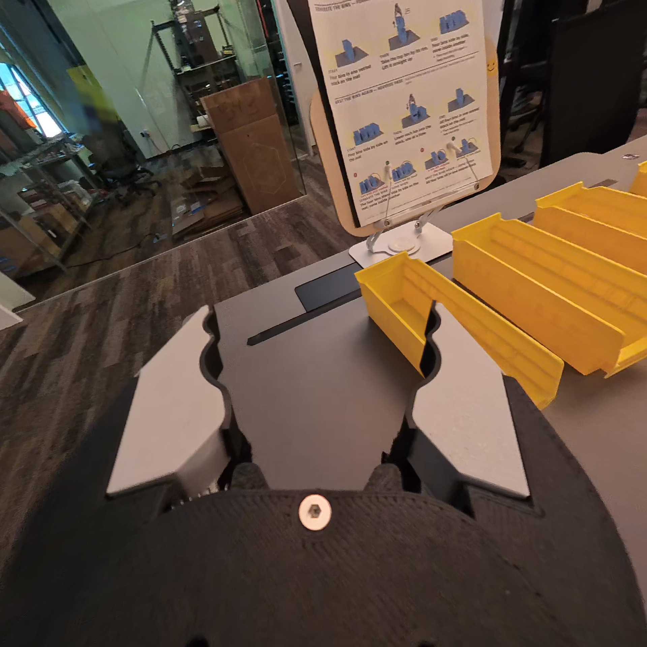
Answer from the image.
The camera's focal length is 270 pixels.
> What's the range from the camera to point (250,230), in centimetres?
256.0
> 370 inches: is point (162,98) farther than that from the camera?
no
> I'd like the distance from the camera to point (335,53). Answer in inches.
15.3
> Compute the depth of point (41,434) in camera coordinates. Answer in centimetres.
144.8
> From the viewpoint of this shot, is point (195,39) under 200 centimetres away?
no
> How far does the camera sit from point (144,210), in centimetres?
370.2
